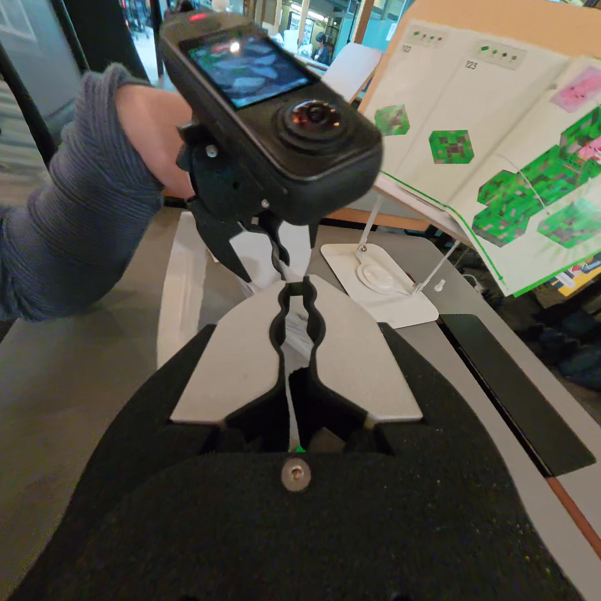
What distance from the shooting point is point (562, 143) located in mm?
256

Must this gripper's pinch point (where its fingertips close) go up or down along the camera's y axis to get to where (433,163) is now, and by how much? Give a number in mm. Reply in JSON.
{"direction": "up", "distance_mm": 178}

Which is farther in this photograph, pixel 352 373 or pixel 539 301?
pixel 539 301

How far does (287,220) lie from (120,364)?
275 mm

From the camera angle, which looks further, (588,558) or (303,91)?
(588,558)

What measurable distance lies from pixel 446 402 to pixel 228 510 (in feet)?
0.19

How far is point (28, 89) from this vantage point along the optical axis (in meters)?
0.28

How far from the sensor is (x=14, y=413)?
21.9 centimetres

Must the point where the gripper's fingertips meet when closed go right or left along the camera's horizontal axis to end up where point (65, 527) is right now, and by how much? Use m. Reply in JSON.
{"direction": "left", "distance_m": 0.042}

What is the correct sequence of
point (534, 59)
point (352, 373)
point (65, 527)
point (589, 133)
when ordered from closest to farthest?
point (65, 527) < point (352, 373) < point (589, 133) < point (534, 59)

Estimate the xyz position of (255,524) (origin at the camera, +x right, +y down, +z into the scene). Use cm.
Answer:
(-0.8, 3.9, 4.3)

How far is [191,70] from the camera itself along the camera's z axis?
0.09 m

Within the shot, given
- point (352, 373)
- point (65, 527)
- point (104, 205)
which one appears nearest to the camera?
point (65, 527)

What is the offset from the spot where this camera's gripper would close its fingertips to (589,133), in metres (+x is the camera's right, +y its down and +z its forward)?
(0.287, -0.155, 0.105)

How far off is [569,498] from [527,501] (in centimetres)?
6.5

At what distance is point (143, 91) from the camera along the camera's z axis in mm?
156

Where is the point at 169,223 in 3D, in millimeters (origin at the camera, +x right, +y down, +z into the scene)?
(-235, -138, 451)

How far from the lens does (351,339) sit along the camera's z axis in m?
0.09

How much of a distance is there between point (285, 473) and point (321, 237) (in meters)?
0.53

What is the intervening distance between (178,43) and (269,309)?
108mm

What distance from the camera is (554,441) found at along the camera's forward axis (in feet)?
1.12

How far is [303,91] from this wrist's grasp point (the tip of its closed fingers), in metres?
0.09

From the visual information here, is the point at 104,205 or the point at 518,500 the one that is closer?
the point at 518,500

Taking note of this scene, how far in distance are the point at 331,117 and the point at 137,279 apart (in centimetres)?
35.8

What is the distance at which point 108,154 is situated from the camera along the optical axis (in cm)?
16.7

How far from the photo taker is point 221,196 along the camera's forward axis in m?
0.15

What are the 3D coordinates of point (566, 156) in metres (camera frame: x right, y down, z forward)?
(0.271, -0.147, 0.257)
